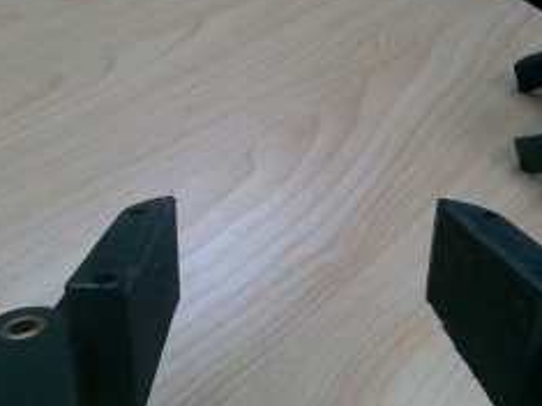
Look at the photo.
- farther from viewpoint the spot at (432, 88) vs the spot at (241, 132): the spot at (432, 88)
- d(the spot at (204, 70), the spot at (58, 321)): 24 centimeters
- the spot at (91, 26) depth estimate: 29 centimeters
